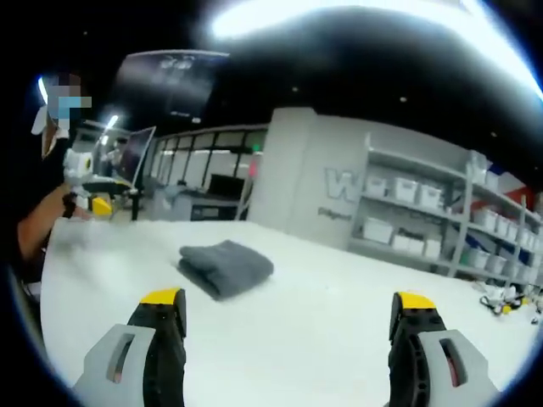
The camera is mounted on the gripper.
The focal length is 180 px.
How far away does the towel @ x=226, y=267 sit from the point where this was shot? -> Close to 346mm.
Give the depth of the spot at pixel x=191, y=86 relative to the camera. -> The depth is 514mm.
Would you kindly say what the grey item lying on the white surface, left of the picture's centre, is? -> A folded grey cloth.
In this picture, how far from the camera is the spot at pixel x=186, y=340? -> It's roughly 171mm from the lens.
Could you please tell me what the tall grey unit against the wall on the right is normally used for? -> It is normally used for storing things, such as bins and boxes, on its shelves.
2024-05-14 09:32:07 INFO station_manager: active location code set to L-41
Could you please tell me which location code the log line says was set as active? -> The active location code was set to L-41.
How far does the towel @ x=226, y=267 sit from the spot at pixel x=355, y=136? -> They're about 2904mm apart.
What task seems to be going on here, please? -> A robot with two grippers seems to be getting ready to handle the folded cloth on the table.
